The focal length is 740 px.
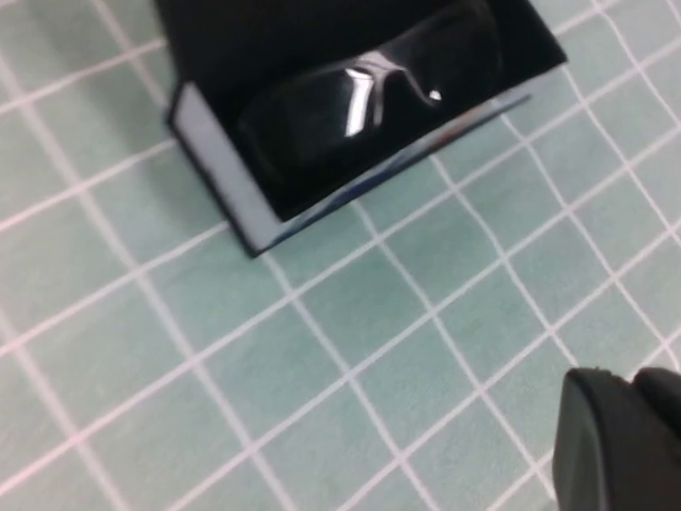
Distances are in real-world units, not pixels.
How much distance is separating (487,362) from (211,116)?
0.529ft

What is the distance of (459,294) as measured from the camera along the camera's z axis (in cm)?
34.0

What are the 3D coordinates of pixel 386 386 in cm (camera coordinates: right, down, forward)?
(1.9, 5.6, 31.6)

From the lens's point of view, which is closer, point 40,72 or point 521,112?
point 40,72

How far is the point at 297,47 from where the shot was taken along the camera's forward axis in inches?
12.13

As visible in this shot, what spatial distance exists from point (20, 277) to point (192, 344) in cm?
6.9

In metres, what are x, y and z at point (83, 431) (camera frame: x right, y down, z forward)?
(-0.094, 0.065, 0.272)

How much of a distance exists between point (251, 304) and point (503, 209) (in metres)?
0.14

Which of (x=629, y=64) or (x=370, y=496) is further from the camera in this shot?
(x=629, y=64)

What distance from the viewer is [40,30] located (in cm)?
31.6

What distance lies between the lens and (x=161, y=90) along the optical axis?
1.070ft

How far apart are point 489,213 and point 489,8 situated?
0.10 m

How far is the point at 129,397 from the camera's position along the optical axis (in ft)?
0.92

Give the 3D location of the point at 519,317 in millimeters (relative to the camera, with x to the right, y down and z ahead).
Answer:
(83, 29, 347)

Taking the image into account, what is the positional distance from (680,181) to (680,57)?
0.08 metres

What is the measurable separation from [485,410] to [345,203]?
0.11 meters

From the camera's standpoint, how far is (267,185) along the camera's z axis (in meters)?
0.28

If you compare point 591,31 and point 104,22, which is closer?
point 104,22

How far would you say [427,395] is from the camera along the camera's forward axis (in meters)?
0.32

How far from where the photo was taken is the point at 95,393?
278mm

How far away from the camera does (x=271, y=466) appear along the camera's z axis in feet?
0.95
